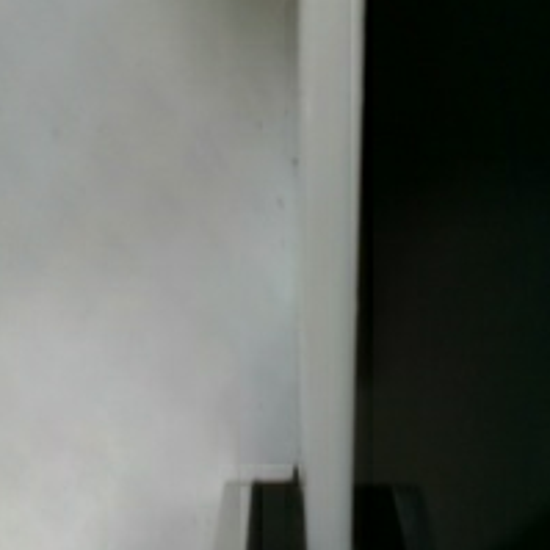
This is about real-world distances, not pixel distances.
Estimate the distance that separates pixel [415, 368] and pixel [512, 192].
About 2.9 cm.
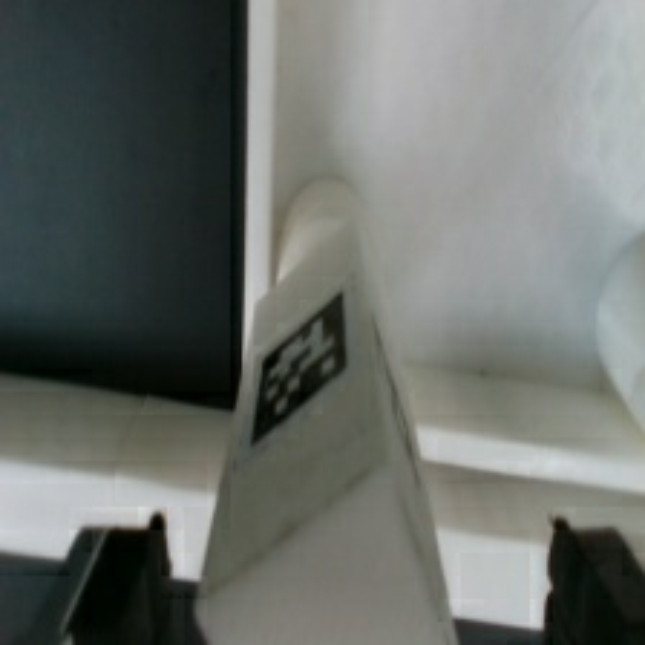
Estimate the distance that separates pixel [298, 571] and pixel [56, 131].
About 13.2 cm.
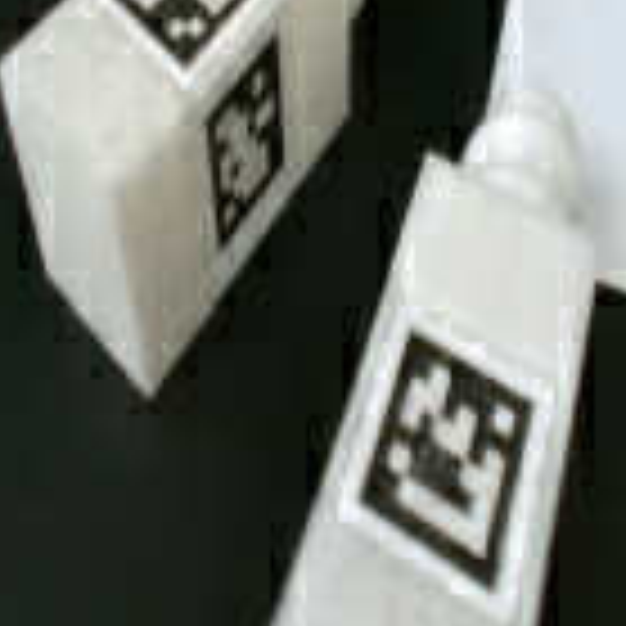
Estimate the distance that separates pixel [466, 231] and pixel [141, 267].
About 6.3 cm.
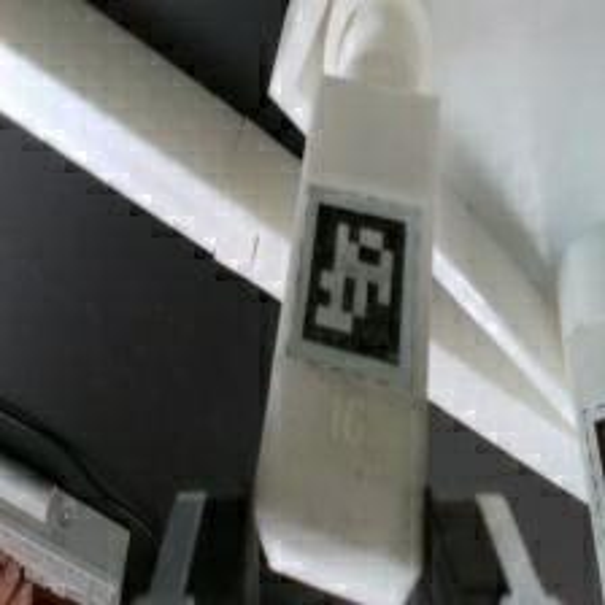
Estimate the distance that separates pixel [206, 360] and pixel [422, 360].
About 20.2 cm.
